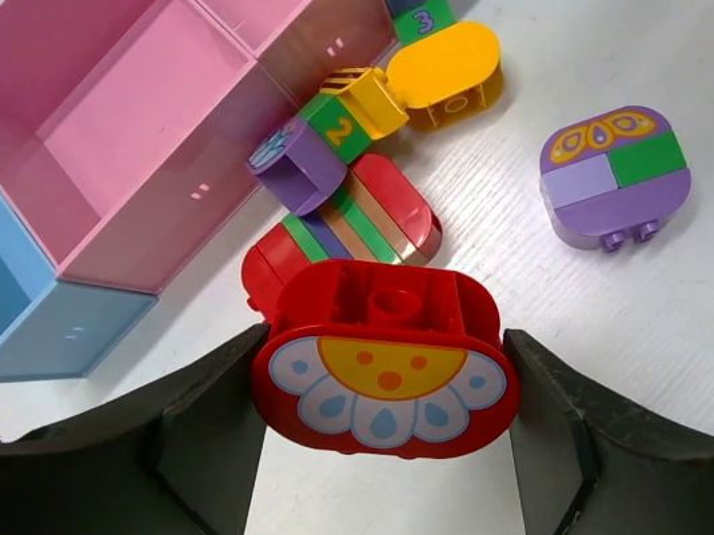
is the green brick at x=653, y=156 left or right of the green lego at x=427, y=19 in this picture?
A) left
B) right
B

With the gripper camera view in mind, would the green brick at x=653, y=156 be narrower than 8 millimetres?
A) Yes
B) No
B

Relative to where the green lego at x=427, y=19 is in the frame, is the green brick at x=653, y=156 up or down?
A) down
B) up
A

